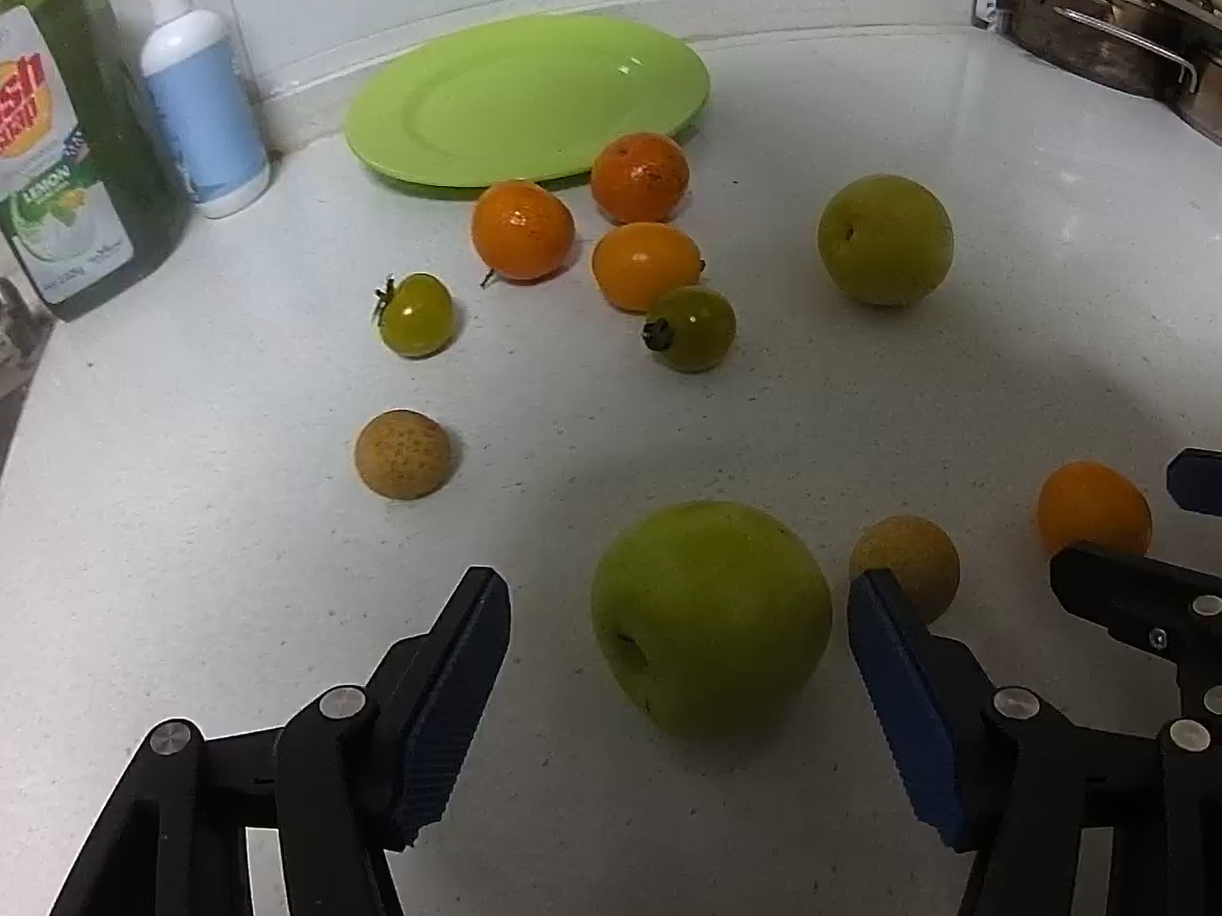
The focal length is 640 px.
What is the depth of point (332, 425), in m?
0.200
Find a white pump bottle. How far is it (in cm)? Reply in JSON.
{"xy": [203, 114], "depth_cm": 26.7}
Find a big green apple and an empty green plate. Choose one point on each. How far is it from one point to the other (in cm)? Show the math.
Big green apple: pixel (712, 629), depth ≈ 10.5 cm
Empty green plate: pixel (530, 99), depth ≈ 35.6 cm
Gap in the image plane ≈ 25.1 cm
Depth gap = 35.6 - 10.5 = 25.1 cm
Distance = sqrt(gap in the image plane^2 + depth gap^2) = sqrt(25.1^2 + 25.1^2) = 35.5 cm
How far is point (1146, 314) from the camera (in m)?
0.232
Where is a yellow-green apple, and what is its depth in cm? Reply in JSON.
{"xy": [884, 239], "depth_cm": 20.2}
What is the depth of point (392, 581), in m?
0.160
